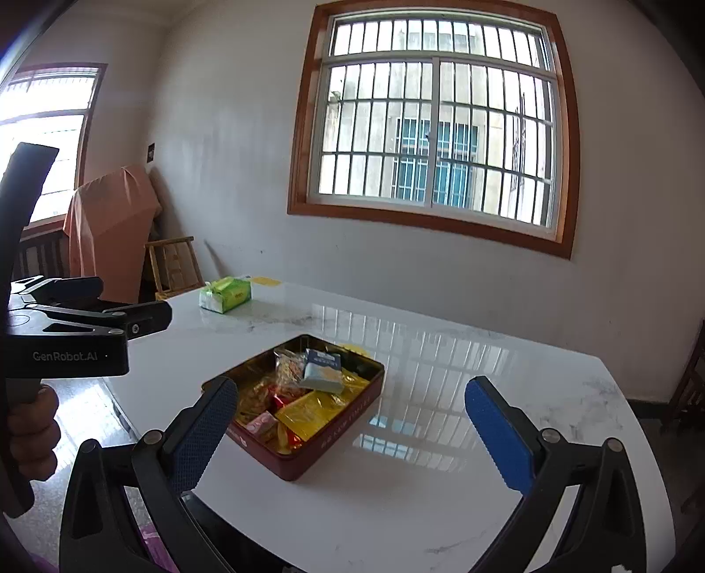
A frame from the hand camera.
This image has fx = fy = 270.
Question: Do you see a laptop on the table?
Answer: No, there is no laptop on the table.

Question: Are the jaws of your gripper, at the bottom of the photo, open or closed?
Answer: They are open.

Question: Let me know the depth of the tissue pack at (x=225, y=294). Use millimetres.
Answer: 669 millimetres

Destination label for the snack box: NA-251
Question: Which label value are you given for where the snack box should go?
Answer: NA-251

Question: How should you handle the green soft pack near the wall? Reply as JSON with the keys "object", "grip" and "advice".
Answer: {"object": "green soft pack", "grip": "gentle", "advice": "Hold it by its sides and avoid squeezing hard, so the soft pack isn't crushed."}

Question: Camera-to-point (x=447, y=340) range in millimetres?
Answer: 633 millimetres

